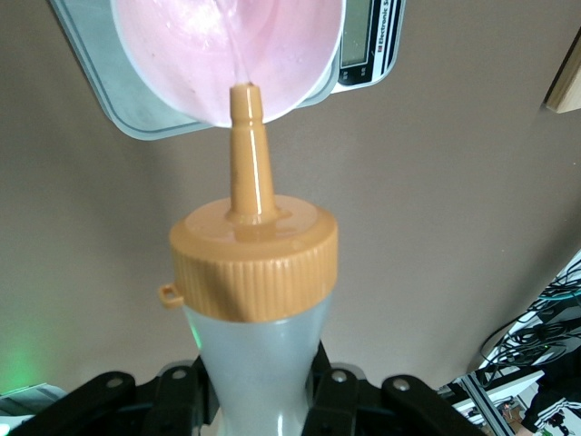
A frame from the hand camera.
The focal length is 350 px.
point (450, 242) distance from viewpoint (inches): 20.3
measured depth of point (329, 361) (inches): 5.0
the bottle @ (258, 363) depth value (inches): 4.0
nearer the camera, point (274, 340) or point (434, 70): point (274, 340)
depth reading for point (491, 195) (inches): 18.2
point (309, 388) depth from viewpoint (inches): 4.7
